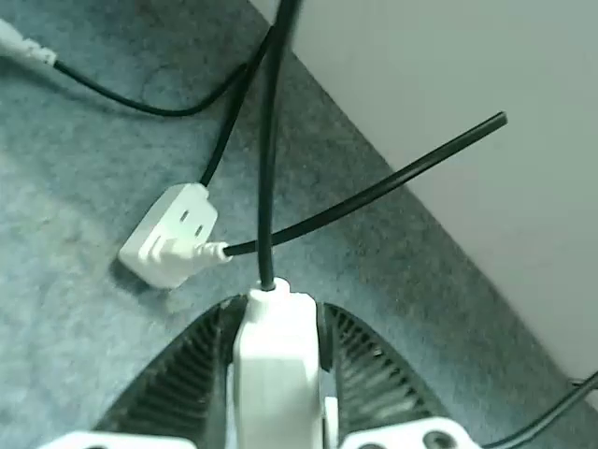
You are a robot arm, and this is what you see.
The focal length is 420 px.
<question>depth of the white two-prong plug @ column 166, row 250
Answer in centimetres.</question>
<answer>That's 22.2 centimetres.</answer>
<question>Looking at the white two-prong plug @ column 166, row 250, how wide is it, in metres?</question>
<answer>0.059 metres</answer>
